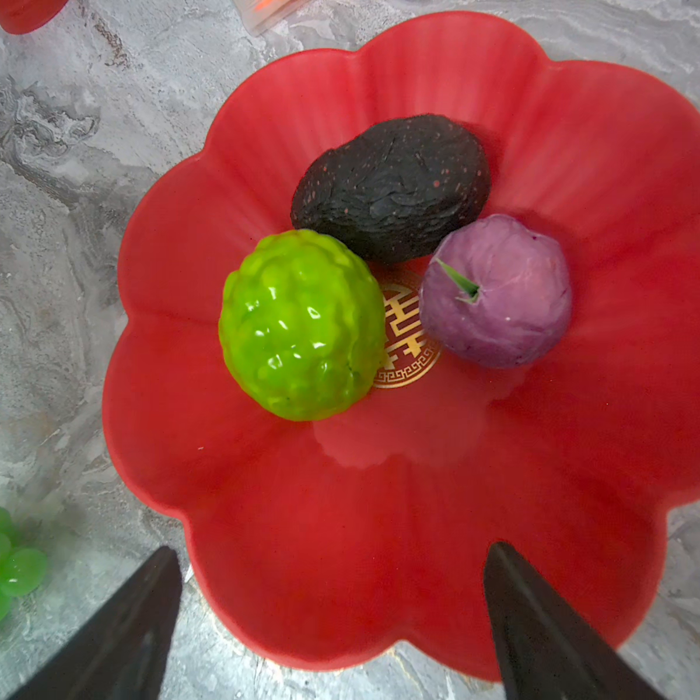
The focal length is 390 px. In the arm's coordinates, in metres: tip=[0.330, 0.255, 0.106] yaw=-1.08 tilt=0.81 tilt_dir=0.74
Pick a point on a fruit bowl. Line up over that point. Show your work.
Fruit bowl: at (401, 546)
Going straight down, the gripper lands at: (378, 536)
Gap right in the image ≈ 0.008 m
Gap up in the image ≈ -0.003 m
Image right, in the arm's axes = (cos(yaw), sin(yaw)) = (cos(-1.08), sin(-1.08)) = (0.471, -0.882)
Image up, in the arm's axes = (-sin(yaw), cos(yaw)) = (0.882, 0.471)
Move = gap right × image right + gap up × image up = 0.008 × (0.471, -0.882) + (-0.003) × (0.882, 0.471) = (0.001, -0.008) m
New position = tip + move = (0.330, 0.255) + (0.001, -0.008) = (0.331, 0.247) m
Distance to move = √(0.001² + (-0.008)²) = 0.008 m
Lined up before the move (within 0.02 m)? 0.008 < 0.02, so yes
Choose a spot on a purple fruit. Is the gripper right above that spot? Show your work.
Purple fruit: at (499, 291)
Going straight down, the gripper lands at: (378, 536)
Gap right in the image ≈ 0.051 m
Gap up in the image ≈ 0.080 m
Image right, in the arm's axes = (cos(yaw), sin(yaw)) = (cos(-1.08), sin(-1.08)) = (0.471, -0.882)
Image up, in the arm's axes = (-sin(yaw), cos(yaw)) = (0.882, 0.471)
Move = gap right × image right + gap up × image up = 0.051 × (0.471, -0.882) + 0.080 × (0.882, 0.471) = (0.095, -0.007) m
New position = tip + move = (0.330, 0.255) + (0.095, -0.007) = (0.425, 0.248) m
Distance to move = √(0.095² + (-0.007)²) = 0.095 m
Lined up (within 0.02 m)? 0.095 ≥ 0.02, so no
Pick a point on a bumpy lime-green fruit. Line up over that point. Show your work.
Bumpy lime-green fruit: at (302, 324)
Going straight down, the gripper lands at: (378, 536)
Gap right in the image ≈ -0.019 m
Gap up in the image ≈ 0.069 m
Image right, in the arm's axes = (cos(yaw), sin(yaw)) = (cos(-1.08), sin(-1.08)) = (0.471, -0.882)
Image up, in the arm's axes = (-sin(yaw), cos(yaw)) = (0.882, 0.471)
Move = gap right × image right + gap up × image up = -0.019 × (0.471, -0.882) + 0.069 × (0.882, 0.471) = (0.052, 0.049) m
New position = tip + move = (0.330, 0.255) + (0.052, 0.049) = (0.382, 0.304) m
Distance to move = √(0.052² + 0.049²) = 0.071 m
Lined up before the move (within 0.02 m)? 0.071 ≥ 0.02, so no
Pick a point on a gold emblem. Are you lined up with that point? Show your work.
Gold emblem: at (404, 339)
Going straight down, the gripper lands at: (378, 536)
Gap right in the image ≈ 0.012 m
Gap up in the image ≈ 0.083 m
Image right, in the arm's axes = (cos(yaw), sin(yaw)) = (cos(-1.08), sin(-1.08)) = (0.471, -0.882)
Image up, in the arm's axes = (-sin(yaw), cos(yaw)) = (0.882, 0.471)
Move = gap right × image right + gap up × image up = 0.012 × (0.471, -0.882) + 0.083 × (0.882, 0.471) = (0.079, 0.029) m
New position = tip + move = (0.330, 0.255) + (0.079, 0.029) = (0.409, 0.284) m
Distance to move = √(0.079² + 0.029²) = 0.084 m
Lined up (within 0.02 m)? 0.084 ≥ 0.02, so no
